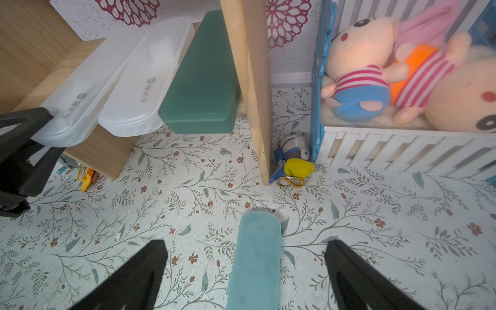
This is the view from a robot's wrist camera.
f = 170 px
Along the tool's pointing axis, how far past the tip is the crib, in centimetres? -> Approximately 17.8 centimeters
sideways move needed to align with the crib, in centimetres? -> Right: 29.3 centimeters
